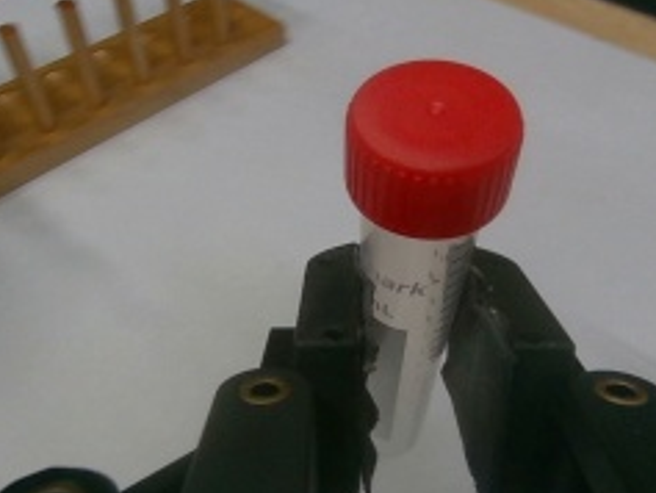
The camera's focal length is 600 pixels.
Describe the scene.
A dark gripper is in view above a pale, plain surface, holding a clear tube with a red ribbed cap between its jaws. In the upper left, there is a wooden rack with a row of upright pegs. Another strip of light wood-coloured material runs along the upper right edge.

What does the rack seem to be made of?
It seems to be made of wood.

As seen in the photo, which lies farther from the camera: the point at (632, 26) or the red-capped tube at (424, 231)?
The point at (632, 26)

The point at (40, 353) — depth in centimeters?
25.2 cm

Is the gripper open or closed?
The gripper is partly open, with its jaws closed around an object.

the point at (607, 272) further than 60 cm from cam
Yes or no?
No

